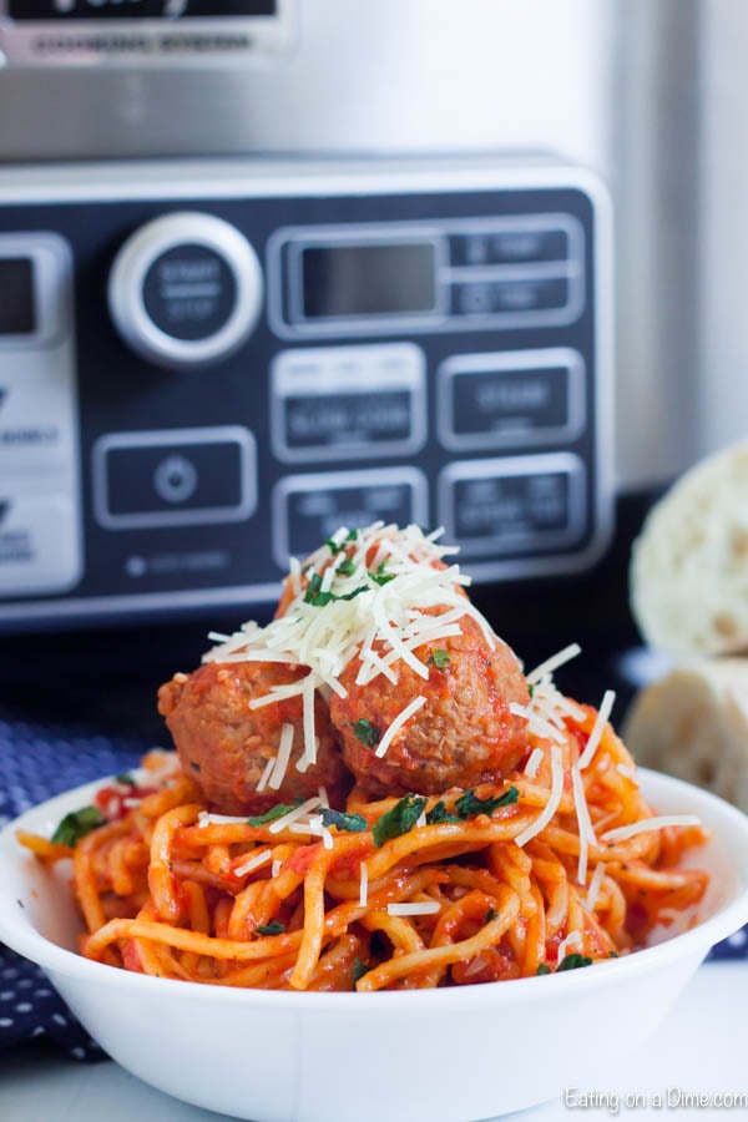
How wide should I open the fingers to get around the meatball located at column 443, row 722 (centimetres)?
about 3.8cm
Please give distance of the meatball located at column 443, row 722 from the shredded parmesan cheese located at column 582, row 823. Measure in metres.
about 0.039m
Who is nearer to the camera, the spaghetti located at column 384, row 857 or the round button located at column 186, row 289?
the spaghetti
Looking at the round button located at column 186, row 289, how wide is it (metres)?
about 0.040m
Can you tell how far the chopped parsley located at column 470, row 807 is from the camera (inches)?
about 17.1in
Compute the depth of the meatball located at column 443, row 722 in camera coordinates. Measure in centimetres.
about 43.0cm
